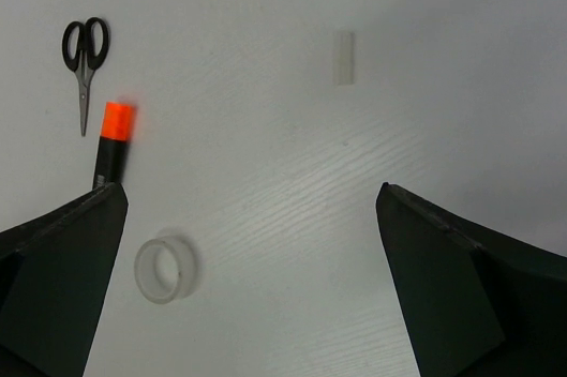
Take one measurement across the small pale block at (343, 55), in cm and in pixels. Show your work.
Actual size ≈ 4.1 cm
Endpoints: (343, 30), (343, 85)
Size in pixels = 85 - 30 = 55 px
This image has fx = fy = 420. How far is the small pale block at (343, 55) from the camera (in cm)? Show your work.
Distance = focal length · actual size / size in pixels = 420 · 4.1 / 55 = 31.3 cm
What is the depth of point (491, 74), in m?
0.265
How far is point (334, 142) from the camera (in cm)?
30.4
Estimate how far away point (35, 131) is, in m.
0.443
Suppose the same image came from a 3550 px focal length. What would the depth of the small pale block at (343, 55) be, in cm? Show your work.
Distance = focal length · actual size / size in pixels = 3550 · 4.1 / 55 = 264.6 cm
